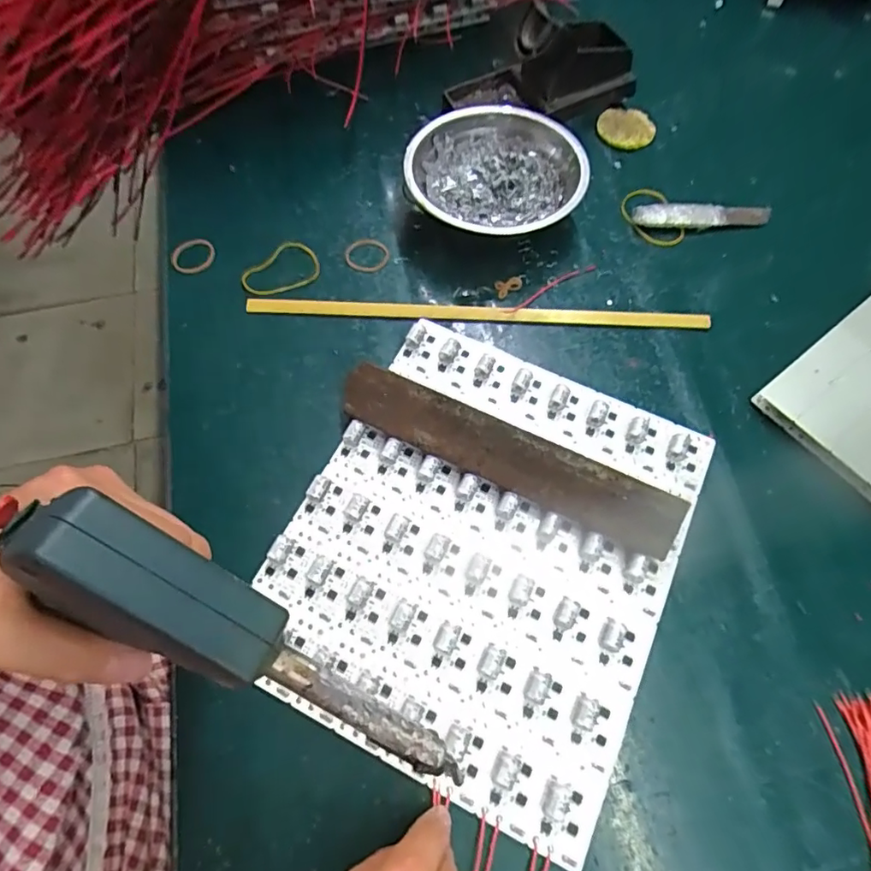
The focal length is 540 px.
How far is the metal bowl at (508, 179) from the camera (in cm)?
39.8
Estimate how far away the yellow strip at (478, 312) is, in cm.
37.1
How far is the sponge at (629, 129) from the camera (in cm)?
44.8
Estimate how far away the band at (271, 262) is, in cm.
38.4
